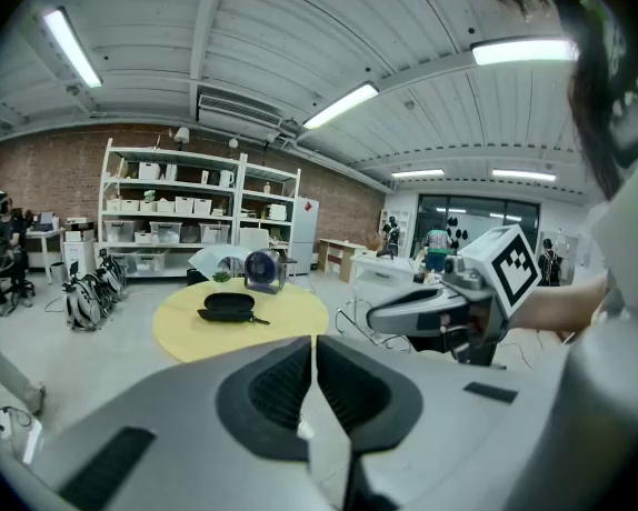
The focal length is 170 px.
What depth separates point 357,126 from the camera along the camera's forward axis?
2.46 meters

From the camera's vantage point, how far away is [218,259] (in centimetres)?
145.5

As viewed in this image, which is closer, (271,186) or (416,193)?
(271,186)

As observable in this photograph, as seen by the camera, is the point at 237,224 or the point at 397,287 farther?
the point at 237,224

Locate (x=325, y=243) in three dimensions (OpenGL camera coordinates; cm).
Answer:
(14.2, 27.2, -387.1)

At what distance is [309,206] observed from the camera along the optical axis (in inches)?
120.97

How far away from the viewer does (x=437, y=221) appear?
4.40 m

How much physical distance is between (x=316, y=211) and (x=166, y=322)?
3.05m

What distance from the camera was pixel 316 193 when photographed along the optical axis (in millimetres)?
3781

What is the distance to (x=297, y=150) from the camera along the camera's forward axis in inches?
115.93

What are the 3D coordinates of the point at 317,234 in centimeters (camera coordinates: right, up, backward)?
(-4.0, 50.5, -407.1)

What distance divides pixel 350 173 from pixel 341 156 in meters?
0.53

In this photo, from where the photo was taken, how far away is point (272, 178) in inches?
113.72

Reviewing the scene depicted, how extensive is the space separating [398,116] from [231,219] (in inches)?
115.84

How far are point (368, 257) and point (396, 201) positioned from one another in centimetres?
435.5

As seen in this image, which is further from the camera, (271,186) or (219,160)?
(271,186)

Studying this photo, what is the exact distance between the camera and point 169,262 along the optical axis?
2.16 meters

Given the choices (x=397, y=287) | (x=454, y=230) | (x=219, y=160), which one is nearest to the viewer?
(x=397, y=287)

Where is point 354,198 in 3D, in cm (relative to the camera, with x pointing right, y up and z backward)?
(98.8, 160.7, -452.6)

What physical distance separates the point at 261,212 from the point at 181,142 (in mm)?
1731

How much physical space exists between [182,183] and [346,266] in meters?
3.02

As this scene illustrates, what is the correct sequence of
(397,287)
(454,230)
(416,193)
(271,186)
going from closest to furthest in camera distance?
(397,287)
(271,186)
(454,230)
(416,193)

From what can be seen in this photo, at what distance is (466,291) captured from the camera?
142 mm
